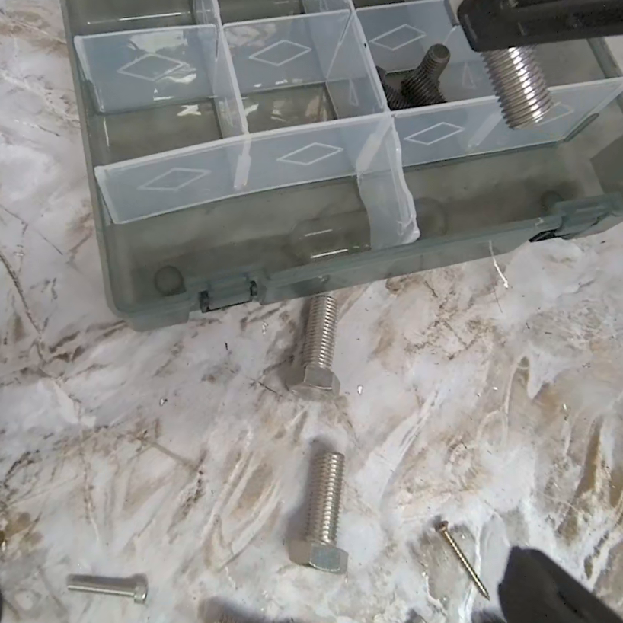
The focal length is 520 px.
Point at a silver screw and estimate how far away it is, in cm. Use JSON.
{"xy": [129, 587], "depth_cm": 23.7}
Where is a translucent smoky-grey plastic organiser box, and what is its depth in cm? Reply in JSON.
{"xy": [271, 190], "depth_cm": 30.2}
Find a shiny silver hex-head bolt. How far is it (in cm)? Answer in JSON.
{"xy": [311, 549], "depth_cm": 22.7}
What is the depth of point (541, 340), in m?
0.294
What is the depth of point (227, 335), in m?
0.275
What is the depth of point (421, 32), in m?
0.304
